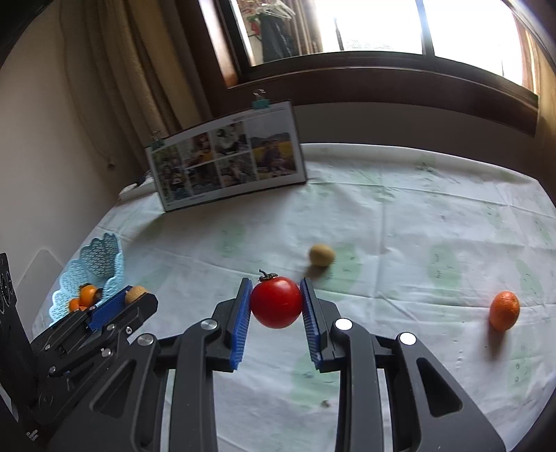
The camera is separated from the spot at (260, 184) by 36.1 centimeters.
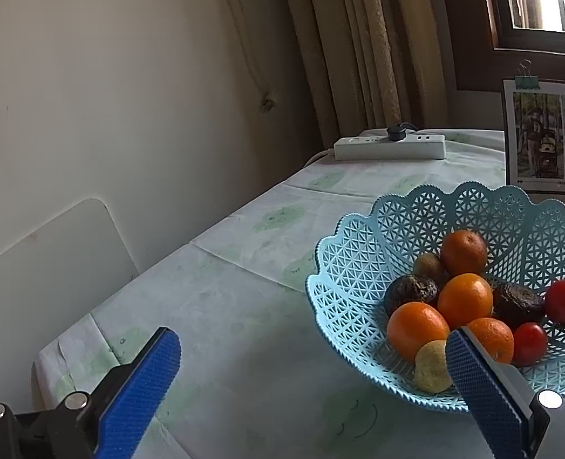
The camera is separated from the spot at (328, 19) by 71.5 centimeters.
